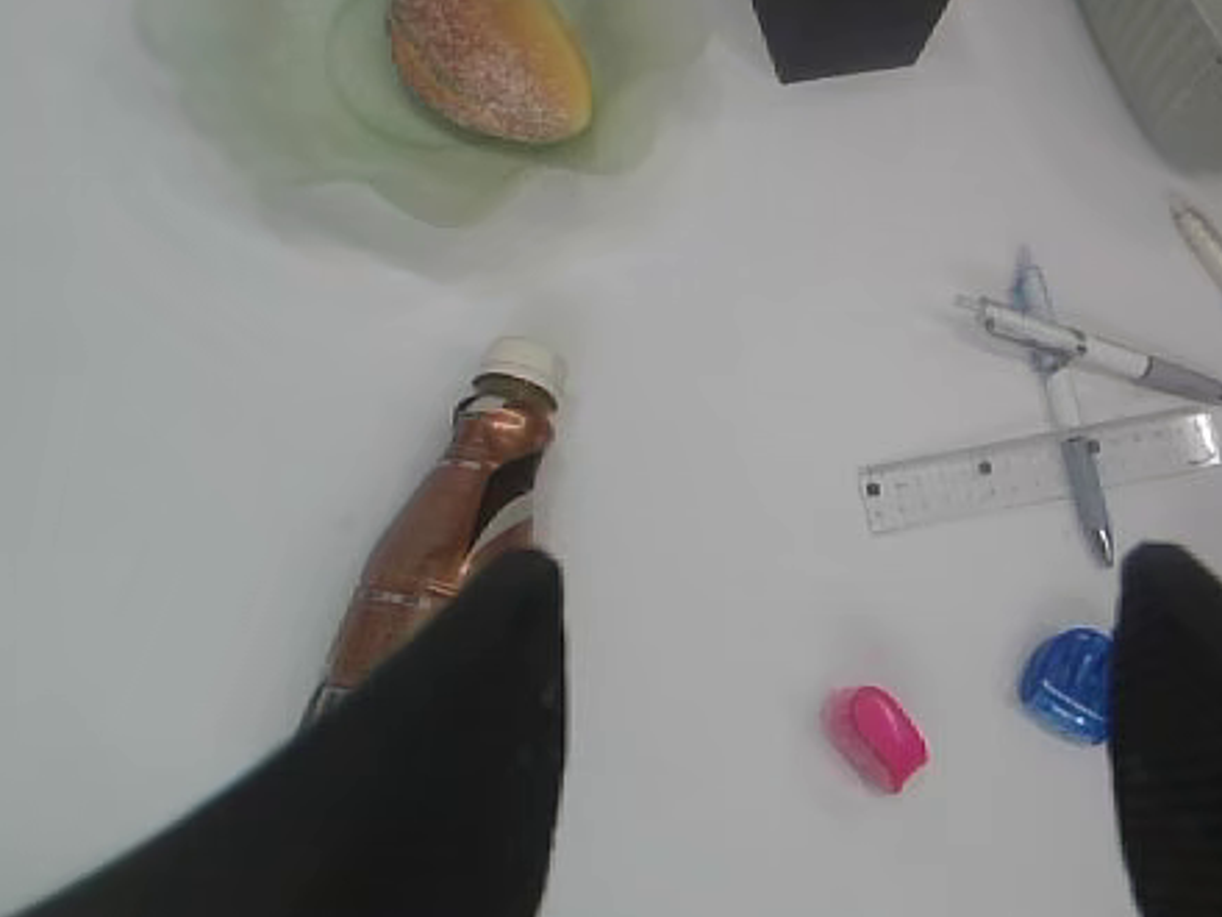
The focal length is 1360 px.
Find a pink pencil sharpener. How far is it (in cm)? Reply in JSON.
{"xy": [873, 732], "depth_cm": 49.7}
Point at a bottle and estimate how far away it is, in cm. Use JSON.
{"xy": [470, 512], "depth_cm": 47.6}
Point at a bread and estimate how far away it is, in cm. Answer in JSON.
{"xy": [484, 45], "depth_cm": 54.5}
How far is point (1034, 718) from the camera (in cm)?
54.8
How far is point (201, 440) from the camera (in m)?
0.52
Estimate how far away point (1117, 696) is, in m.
0.12
